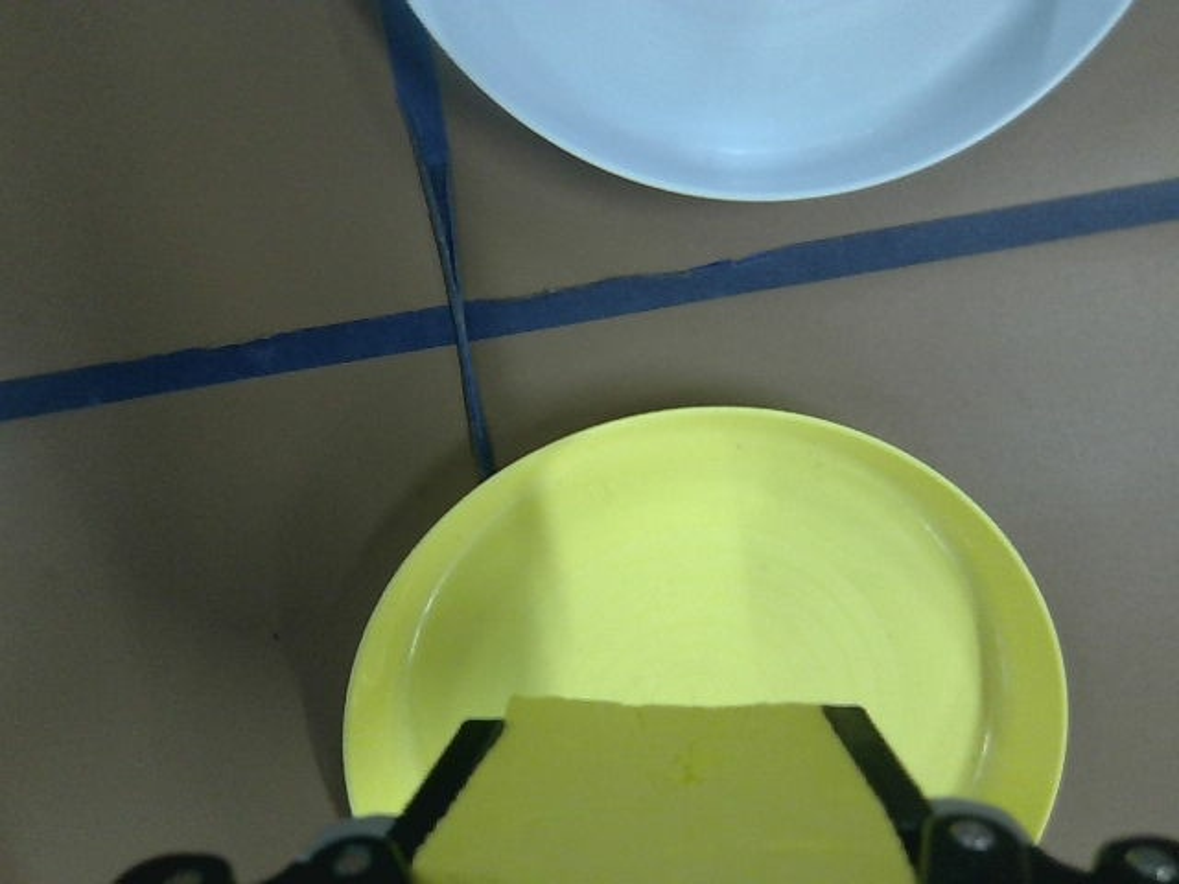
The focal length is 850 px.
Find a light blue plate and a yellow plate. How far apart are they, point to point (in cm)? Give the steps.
Light blue plate: at (730, 100), depth ≈ 20.5 cm
Yellow plate: at (702, 557), depth ≈ 23.2 cm
Offset in the image plane ≈ 11.4 cm
Depth offset = 23.2 - 20.5 = 2.7 cm
Total distance = sqrt(offset in the image plane^2 + depth offset^2) = sqrt(11.4^2 + 2.7^2) = 11.7 cm
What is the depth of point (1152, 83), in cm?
20.9
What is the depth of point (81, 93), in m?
0.210
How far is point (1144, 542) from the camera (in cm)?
23.6
